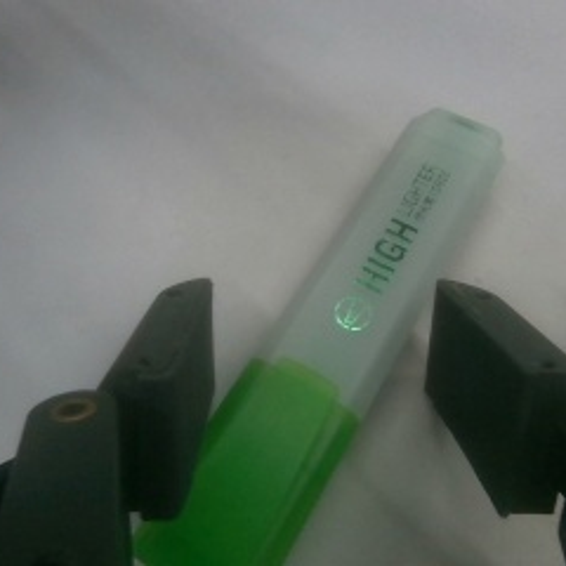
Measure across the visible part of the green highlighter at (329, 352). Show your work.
True size ≈ 2.3 cm
Endpoints: (280, 320), (380, 386)
Apparent size = √((380 - 280)² + (386 - 320)²) = 120 px
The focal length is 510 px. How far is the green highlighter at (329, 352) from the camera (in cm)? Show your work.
Depth = focal length × true size / apparent size = 510 × 2.3 / 120 = 9.8 cm
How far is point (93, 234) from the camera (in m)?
0.13
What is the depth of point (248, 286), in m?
0.12
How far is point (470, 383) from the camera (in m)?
0.08
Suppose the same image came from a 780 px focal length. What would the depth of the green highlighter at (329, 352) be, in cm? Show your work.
Depth = focal length × true size / apparent size = 780 × 2.3 / 120 = 14.9 cm
